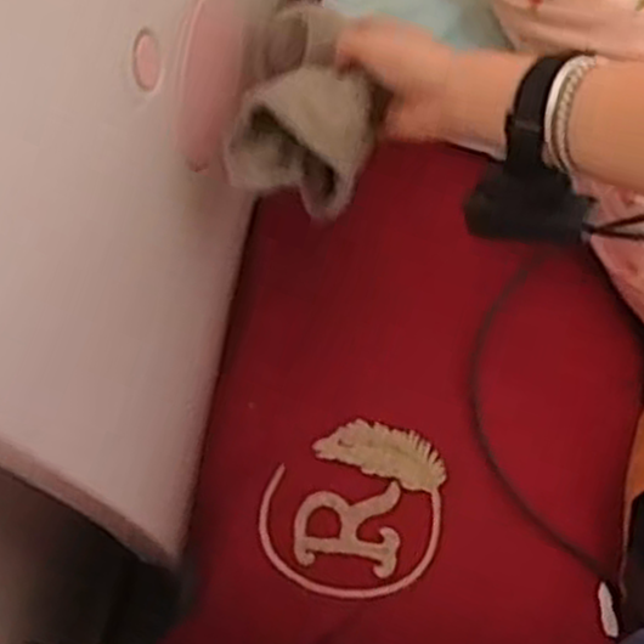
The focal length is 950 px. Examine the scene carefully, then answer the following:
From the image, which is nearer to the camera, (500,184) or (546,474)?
(500,184)

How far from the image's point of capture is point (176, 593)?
0.896 meters

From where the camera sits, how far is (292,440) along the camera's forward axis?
75.1 cm

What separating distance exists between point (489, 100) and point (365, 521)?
1.087 feet

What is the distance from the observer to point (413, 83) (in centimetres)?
56.6

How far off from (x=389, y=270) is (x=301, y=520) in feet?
0.665

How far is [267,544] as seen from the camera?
2.459 ft

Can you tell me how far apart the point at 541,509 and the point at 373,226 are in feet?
0.807

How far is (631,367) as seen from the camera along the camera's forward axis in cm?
73.0

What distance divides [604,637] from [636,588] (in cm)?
5.9

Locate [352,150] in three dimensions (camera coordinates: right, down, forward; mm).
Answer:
(19, -108, 593)

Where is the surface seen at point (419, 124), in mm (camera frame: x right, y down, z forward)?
(59, -120, 576)

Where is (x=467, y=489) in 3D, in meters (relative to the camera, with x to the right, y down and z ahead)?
(0.108, 0.124, 0.712)

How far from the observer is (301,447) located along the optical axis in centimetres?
73.8

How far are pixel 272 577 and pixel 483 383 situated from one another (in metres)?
0.226

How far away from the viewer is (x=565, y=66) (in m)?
0.495

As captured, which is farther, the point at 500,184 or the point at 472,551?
the point at 472,551

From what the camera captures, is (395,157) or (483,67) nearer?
(483,67)

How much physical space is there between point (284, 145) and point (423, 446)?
0.845 feet

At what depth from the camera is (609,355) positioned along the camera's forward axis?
0.726 metres

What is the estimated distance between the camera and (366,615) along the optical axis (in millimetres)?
718
